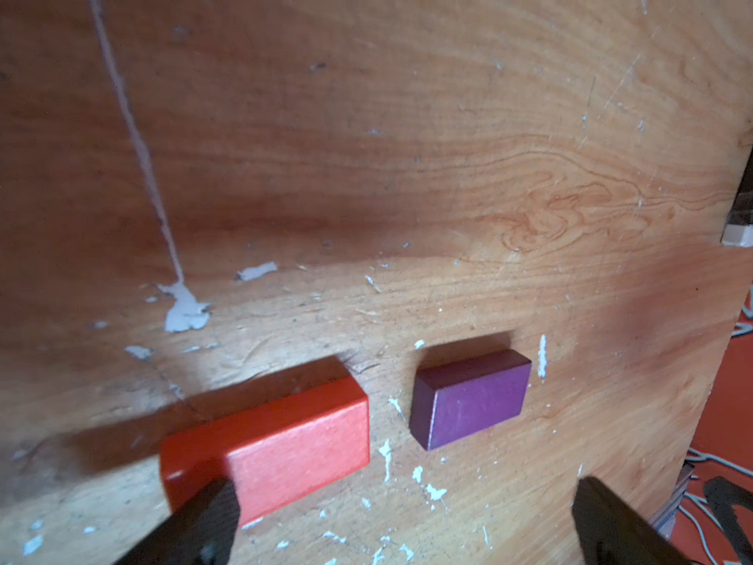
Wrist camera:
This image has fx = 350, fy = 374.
Seen from the wrist camera, the orange-red block @ (277, 454) sits off the gripper axis vertically, at 4 mm up.
The lateral offset of the purple block @ (471, 400) from the gripper fingertips is 29 mm right.
In the gripper's forward direction, the gap from the tips to the orange-red block @ (277, 454) measures 9 mm.
